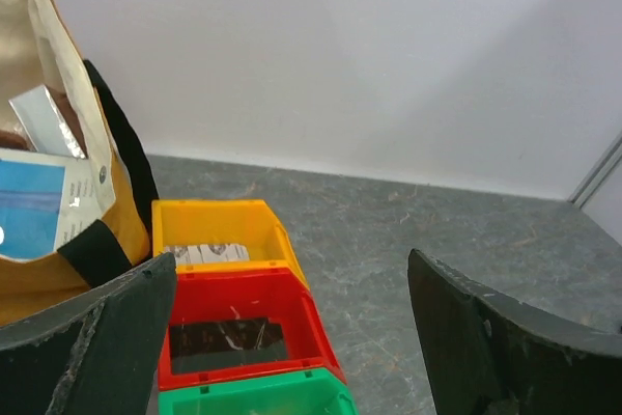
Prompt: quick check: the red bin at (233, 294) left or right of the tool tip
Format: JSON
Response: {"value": "left"}

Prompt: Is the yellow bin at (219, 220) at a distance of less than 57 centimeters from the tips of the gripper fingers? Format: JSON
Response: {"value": true}

